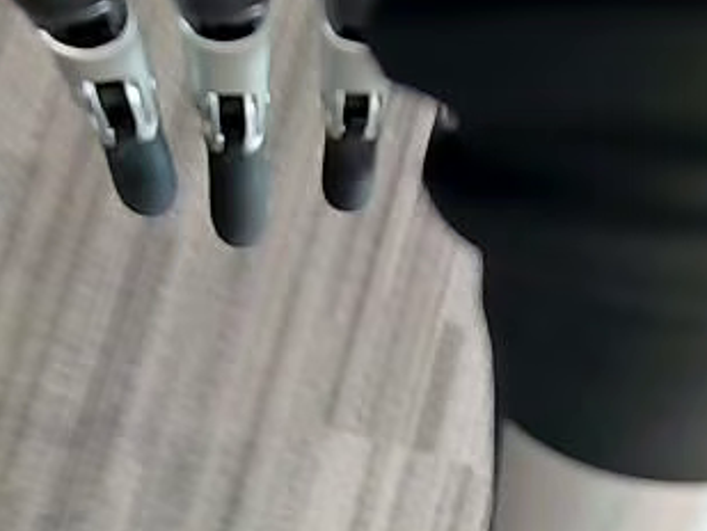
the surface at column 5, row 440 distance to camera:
55 cm.
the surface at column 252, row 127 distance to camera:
17 cm.
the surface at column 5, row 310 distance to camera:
56 cm.
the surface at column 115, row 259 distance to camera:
61 cm.
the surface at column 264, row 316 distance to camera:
67 cm.
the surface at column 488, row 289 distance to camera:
7 cm.
